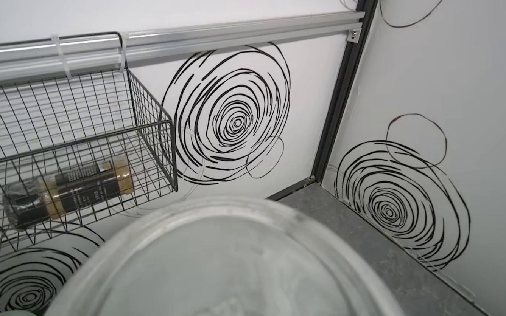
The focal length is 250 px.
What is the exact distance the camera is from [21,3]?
0.818 feet

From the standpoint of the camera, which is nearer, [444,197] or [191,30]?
[191,30]

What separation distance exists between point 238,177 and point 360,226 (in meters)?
0.326

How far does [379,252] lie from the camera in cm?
62.2

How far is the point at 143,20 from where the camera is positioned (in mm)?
335

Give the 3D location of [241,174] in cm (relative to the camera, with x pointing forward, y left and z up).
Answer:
(62.9, 3.4, -4.0)

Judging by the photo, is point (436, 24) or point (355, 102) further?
point (355, 102)

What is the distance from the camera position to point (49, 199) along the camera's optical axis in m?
0.208

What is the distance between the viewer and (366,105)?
661 millimetres

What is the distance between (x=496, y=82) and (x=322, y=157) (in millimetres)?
388

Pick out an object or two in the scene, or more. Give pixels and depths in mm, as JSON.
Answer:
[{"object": "bottle", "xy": [71, 191], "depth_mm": 218}]

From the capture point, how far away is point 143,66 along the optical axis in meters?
0.362

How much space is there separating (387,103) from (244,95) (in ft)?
1.114

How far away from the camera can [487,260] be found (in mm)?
562

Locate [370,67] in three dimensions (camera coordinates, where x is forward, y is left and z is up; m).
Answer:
(0.627, -0.270, 0.199)

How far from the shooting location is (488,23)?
0.460 metres

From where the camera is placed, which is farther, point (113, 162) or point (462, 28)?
point (462, 28)

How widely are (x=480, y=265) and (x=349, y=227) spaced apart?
0.788 ft
